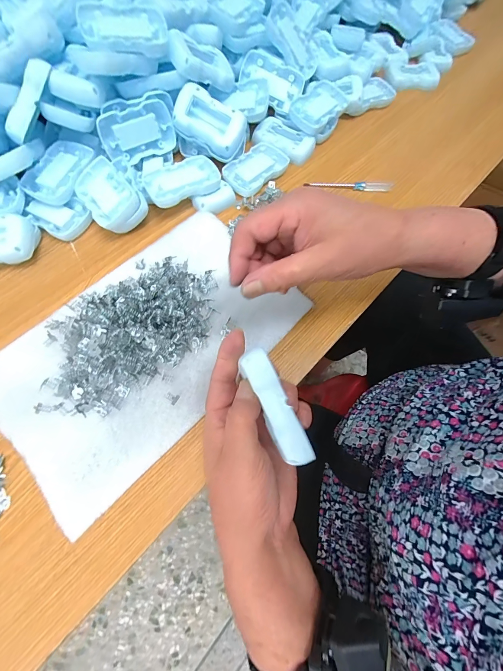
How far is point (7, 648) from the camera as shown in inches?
8.52

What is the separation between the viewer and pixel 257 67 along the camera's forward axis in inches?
15.94

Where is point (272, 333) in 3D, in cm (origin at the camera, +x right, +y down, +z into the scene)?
(2.2, -0.3, 30.7)

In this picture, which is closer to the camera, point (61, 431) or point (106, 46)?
point (61, 431)

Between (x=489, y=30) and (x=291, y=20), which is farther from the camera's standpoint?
(x=489, y=30)

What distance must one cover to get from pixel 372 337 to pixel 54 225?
52.9 cm

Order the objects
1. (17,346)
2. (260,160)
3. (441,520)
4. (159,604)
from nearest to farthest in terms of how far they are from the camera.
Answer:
1. (441,520)
2. (17,346)
3. (260,160)
4. (159,604)

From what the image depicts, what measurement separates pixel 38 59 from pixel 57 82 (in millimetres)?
22

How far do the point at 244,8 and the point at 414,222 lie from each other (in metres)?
0.426

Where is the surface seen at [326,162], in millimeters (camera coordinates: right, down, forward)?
(112, -257, 429)

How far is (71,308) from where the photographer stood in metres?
0.302

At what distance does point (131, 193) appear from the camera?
0.333 metres

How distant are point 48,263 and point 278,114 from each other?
377 millimetres

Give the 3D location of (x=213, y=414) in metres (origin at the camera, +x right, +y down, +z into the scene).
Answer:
(-0.030, 0.062, 0.227)

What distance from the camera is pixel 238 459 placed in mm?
194

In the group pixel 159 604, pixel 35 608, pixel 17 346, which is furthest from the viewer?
pixel 159 604

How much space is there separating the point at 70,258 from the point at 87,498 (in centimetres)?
25.8

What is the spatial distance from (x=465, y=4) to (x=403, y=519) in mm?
930

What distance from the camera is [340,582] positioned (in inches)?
12.29

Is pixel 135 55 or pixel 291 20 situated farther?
pixel 291 20

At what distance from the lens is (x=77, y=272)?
1.082 feet

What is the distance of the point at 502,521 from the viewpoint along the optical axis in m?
0.164

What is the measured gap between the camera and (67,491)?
0.805 ft
